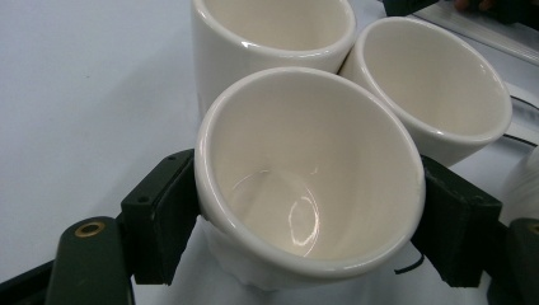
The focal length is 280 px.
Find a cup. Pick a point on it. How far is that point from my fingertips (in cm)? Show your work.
Where the fingertips would meet: at (293, 170), depth ≈ 11.4 cm
Cup: at (412, 62), depth ≈ 12.7 cm
Ahead = object depth - fingertip depth = 12.7 - 11.4 = 1.3 cm
Right of the fingertips ≈ 5.7 cm
Down from the fingertips ≈ -4.9 cm
Straight-line distance = √(ahead² + right² + down²) = √(1.3² + 5.7² + (-4.9)²) = 7.6 cm
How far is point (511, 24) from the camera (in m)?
0.276
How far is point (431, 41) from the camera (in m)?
0.120
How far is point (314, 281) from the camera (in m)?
0.061
